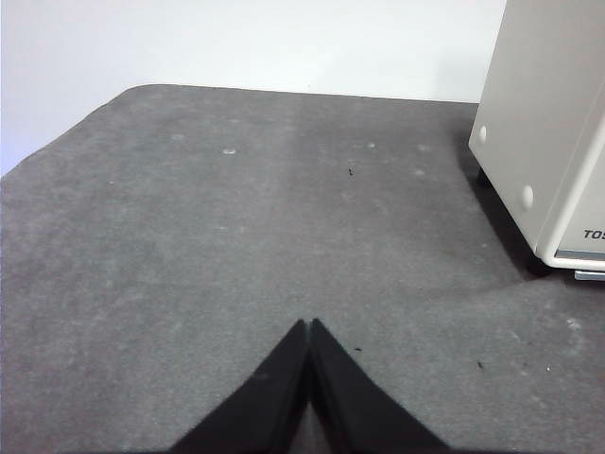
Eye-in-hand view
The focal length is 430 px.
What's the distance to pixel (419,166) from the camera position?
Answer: Around 0.49 meters.
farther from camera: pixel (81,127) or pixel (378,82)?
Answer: Pixel (378,82).
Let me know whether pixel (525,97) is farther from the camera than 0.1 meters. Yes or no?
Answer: Yes.
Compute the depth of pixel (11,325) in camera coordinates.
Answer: Around 0.27 meters.
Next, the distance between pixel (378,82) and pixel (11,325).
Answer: Around 0.60 meters.
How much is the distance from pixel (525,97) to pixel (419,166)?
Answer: Around 0.16 meters.
